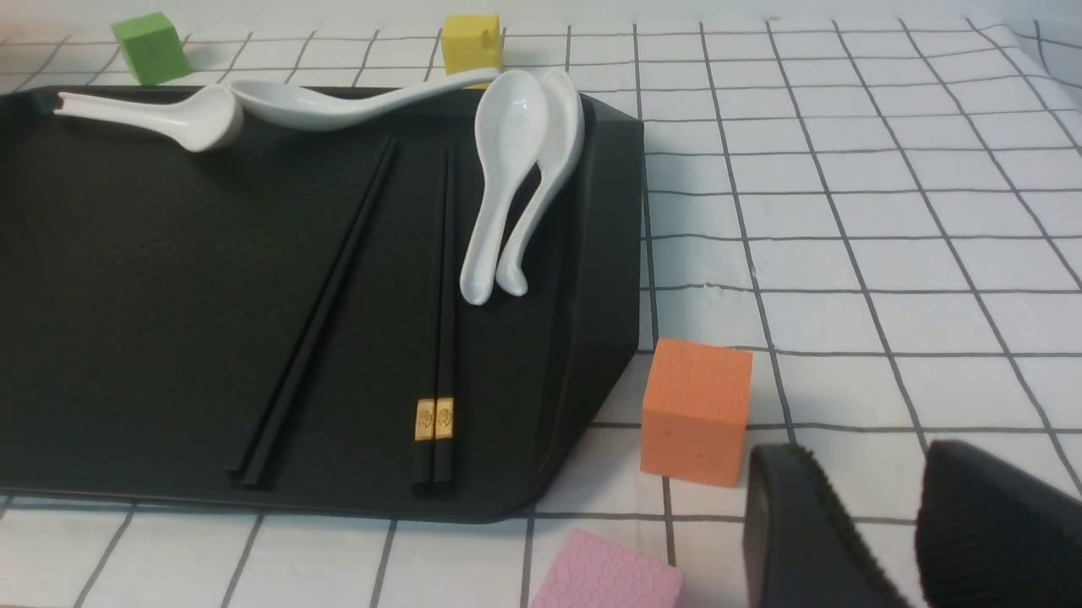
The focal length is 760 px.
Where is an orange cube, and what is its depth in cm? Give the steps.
Pixel: (696, 409)
Edge pixels: (684, 480), (707, 344)
Apparent size = √((707 - 684)² + (480 - 344)²) = 138 px
Actual size ≈ 4.9 cm
Depth = focal length · actual size / apparent size = 760 · 4.9 / 138 = 27.0 cm
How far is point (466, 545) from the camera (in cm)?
26.0
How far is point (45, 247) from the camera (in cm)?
38.9
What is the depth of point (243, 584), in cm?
25.4
